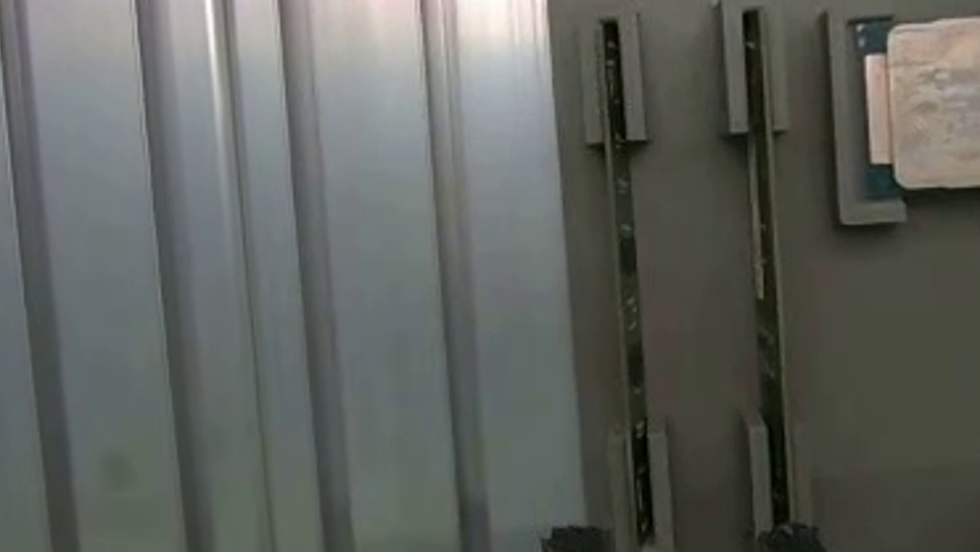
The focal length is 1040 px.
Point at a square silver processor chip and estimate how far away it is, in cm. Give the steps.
Position in the image: (973, 99)
Endpoints: (968, 18), (976, 185)
Apparent size = sqrt((976 - 968)^2 + (185 - 18)^2) = 167 px
Actual size: about 4.3 cm
Distance = focal length * actual size / apparent size = 1040 * 4.3 / 167 = 26.8 cm
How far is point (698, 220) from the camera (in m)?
0.284
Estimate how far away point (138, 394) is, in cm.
29.5
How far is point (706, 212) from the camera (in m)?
0.284
